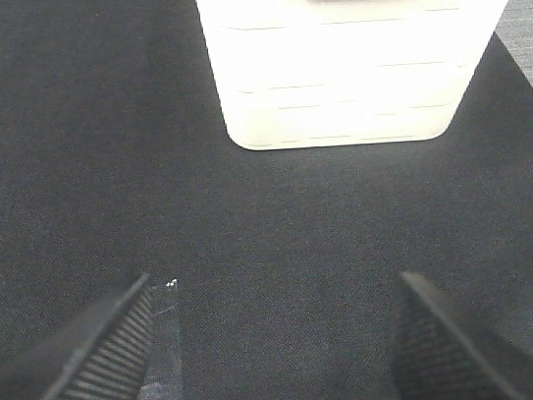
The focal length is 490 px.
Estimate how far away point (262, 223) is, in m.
0.409
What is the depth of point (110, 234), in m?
0.405
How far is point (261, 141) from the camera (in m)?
0.451
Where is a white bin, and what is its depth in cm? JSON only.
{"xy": [332, 53], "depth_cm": 36.7}
